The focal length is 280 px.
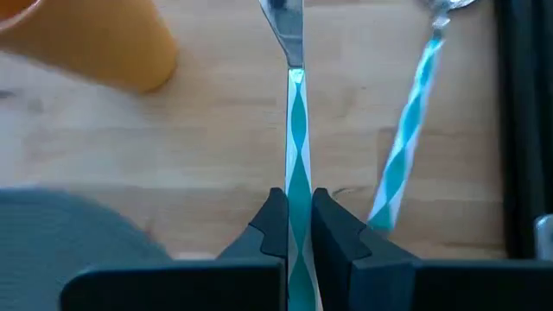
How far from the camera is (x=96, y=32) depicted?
131 millimetres

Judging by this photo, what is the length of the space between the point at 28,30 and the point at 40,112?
0.147m

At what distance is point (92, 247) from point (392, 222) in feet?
0.684

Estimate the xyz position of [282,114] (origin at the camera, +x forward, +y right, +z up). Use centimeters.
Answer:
(19.7, 0.4, 2.9)

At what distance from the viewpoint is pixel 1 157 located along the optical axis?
223 mm

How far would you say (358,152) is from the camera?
18.7 centimetres

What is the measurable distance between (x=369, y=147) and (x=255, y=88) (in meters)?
0.090

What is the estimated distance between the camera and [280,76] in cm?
20.1

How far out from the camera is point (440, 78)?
0.186 meters

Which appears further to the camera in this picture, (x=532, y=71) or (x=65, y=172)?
(x=65, y=172)

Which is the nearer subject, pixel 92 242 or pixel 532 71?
pixel 532 71

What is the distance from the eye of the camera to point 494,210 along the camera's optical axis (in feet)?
0.565

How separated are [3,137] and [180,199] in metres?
0.162

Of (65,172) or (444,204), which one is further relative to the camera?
(65,172)

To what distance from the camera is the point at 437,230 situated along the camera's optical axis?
0.576 ft

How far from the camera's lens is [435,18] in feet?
0.626

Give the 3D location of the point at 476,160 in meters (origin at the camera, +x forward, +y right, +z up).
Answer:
(0.177, 0.128, -0.003)
